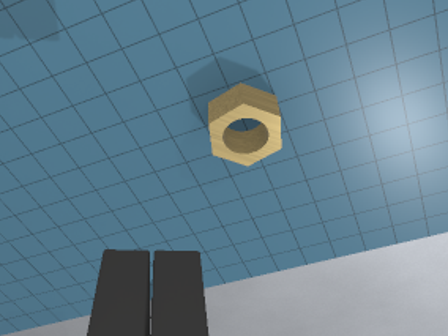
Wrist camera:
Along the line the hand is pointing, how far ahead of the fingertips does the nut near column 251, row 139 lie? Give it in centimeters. ~4.8 centimetres
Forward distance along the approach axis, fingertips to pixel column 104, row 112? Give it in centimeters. ~5.4 centimetres
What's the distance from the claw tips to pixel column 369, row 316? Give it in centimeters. ~14.0 centimetres
